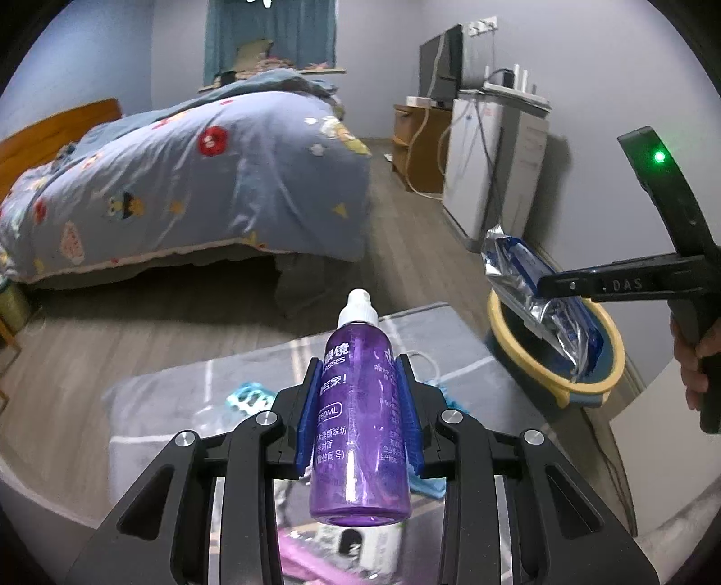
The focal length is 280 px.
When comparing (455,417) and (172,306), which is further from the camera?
(172,306)

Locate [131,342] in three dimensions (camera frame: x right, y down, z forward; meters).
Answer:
(-0.669, 0.132, 0.596)

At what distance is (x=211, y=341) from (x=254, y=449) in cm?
67.3

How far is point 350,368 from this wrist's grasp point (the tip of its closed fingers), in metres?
0.03

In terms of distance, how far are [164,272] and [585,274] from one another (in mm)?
1137

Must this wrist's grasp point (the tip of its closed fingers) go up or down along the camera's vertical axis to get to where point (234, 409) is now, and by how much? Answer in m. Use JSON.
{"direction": "down", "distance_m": 0.088}

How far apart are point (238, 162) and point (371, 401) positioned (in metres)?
0.59

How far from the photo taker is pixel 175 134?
1.523 ft

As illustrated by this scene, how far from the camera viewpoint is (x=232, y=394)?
277mm

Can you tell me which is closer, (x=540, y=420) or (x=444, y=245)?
(x=540, y=420)

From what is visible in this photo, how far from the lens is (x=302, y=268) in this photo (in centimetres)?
68.0

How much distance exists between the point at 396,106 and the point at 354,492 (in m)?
1.87

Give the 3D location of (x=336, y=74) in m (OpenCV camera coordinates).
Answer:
(-0.262, -2.357, 2.213)

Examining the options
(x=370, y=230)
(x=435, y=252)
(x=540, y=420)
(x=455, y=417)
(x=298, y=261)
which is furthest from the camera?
(x=370, y=230)

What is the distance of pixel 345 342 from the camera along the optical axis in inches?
4.57

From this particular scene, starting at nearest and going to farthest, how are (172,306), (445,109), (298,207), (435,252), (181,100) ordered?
(298,207)
(172,306)
(435,252)
(445,109)
(181,100)

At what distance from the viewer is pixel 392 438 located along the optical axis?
80 millimetres

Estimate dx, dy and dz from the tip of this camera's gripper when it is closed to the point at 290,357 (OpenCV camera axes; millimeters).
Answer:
(-88, 40, 203)

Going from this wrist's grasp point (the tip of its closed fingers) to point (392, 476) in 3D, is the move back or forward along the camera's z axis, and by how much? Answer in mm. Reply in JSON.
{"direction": "back", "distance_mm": 61}

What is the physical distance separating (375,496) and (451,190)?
123.9cm

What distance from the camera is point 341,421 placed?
0.274 ft

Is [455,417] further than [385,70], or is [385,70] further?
[385,70]

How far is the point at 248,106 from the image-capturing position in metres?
0.49

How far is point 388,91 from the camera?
7.751 feet

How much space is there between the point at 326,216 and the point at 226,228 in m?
0.23

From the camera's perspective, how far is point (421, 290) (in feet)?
2.67

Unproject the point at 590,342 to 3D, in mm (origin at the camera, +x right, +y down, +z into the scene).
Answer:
(180, 35, 160)
